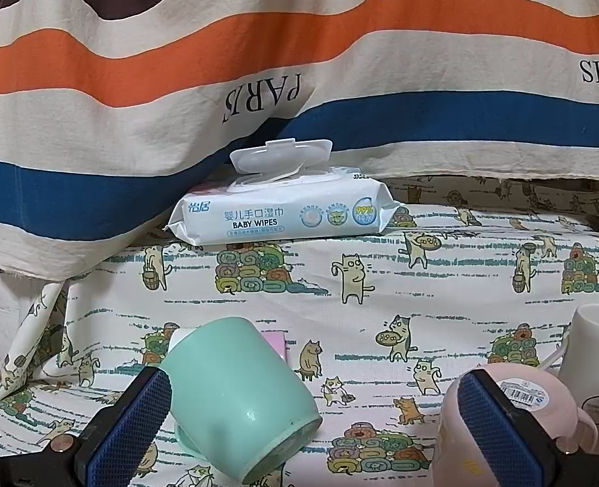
**Question:** The striped hanging cloth near column 313, row 38 is how far from the camera? Report lengths in mm. No need to be exact.
**Answer:** 355mm

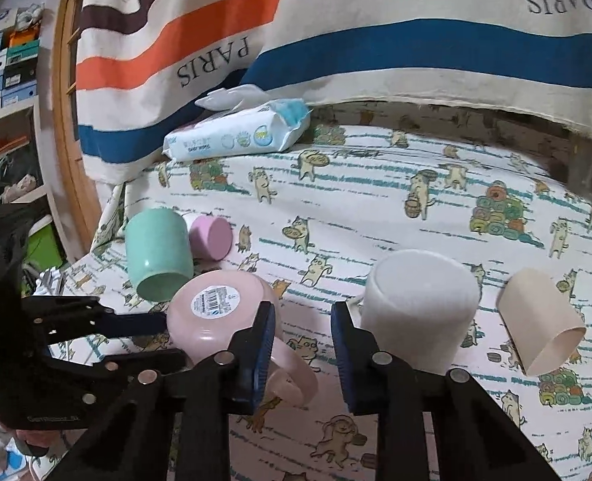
**Question:** The mint cup near column 154, row 253 is how far from the camera? Report lengths in mm. No need to be exact.
**Answer:** 263mm

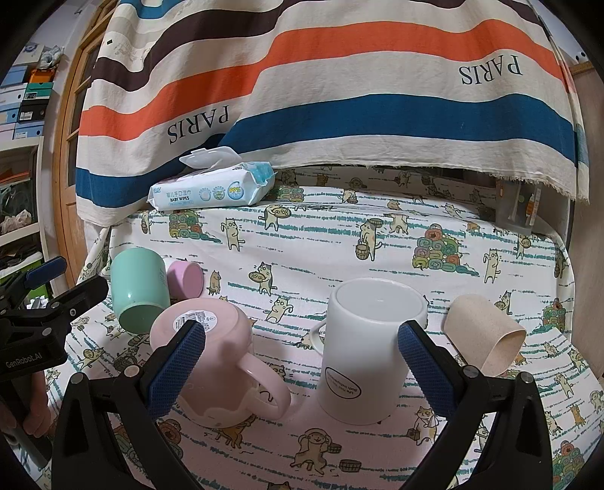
**Question:** The beige cup near column 484, row 335 is how far from the camera? Report lengths in mm. No need to be exact.
**Answer:** 184mm

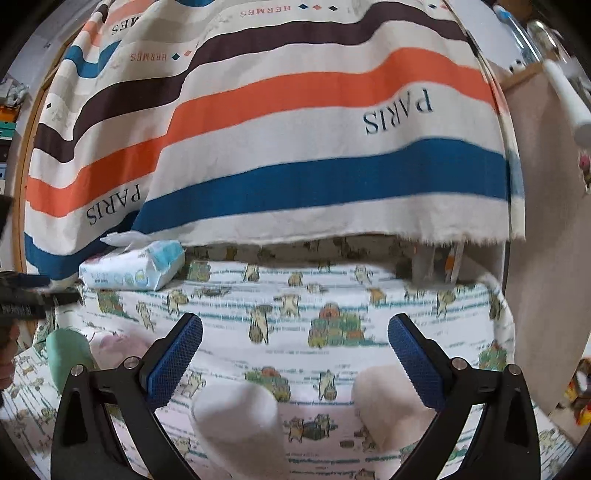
**Question:** The white cup near column 236, row 424 is how far from the camera? Report lengths in mm. No need to be exact.
**Answer:** 125mm

